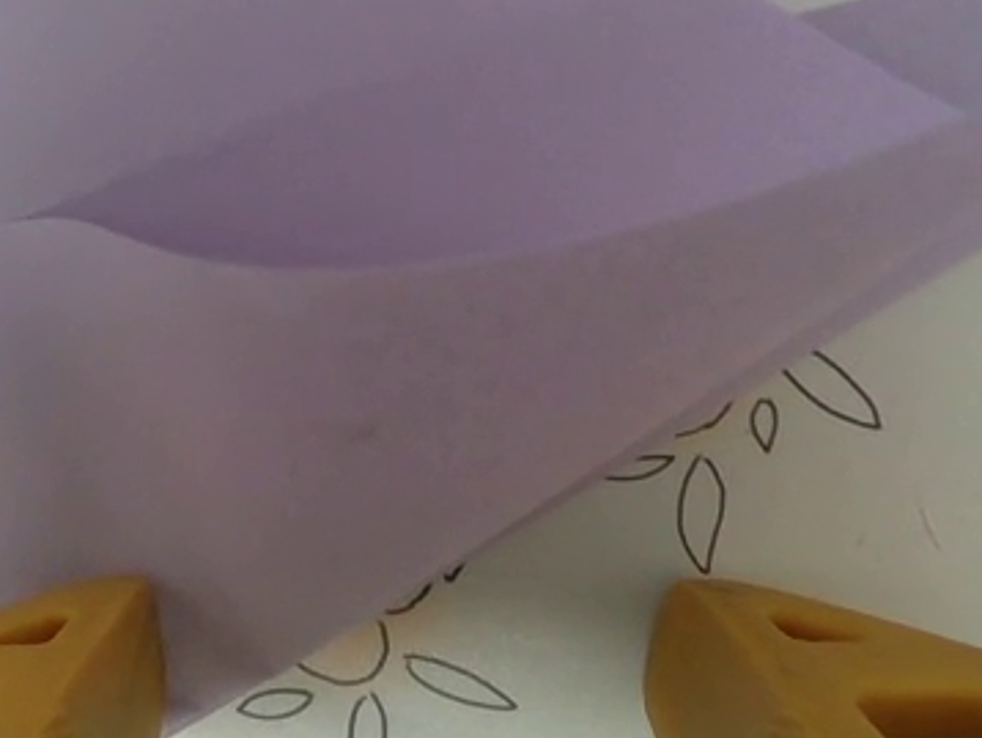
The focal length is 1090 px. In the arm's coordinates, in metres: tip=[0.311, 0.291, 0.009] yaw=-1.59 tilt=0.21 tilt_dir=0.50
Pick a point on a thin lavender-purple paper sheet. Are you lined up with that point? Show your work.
Thin lavender-purple paper sheet: at (322, 174)
Spot straight below the gripper: (420, 628)
Error right in the picture ≈ -0.008 m
Error up in the picture ≈ 0.040 m
Picture right, in the arm's axes = (cos(yaw), sin(yaw)) = (cos(-1.59), sin(-1.59)) = (-0.019, -1.000)
Picture up, in the arm's axes = (-sin(yaw), cos(yaw)) = (1.000, -0.019)
Move = error right × picture right + error up × picture up = -0.008 × (-0.019, -1.000) + 0.040 × (1.000, -0.019) = (0.040, 0.007) m
Target = tip + move = (0.311, 0.291) + (0.040, 0.007) = (0.351, 0.298) m
Distance to move = √(0.040² + 0.007²) = 0.041 m
Lined up (within 0.02 m)? 0.041 ≥ 0.02, so no
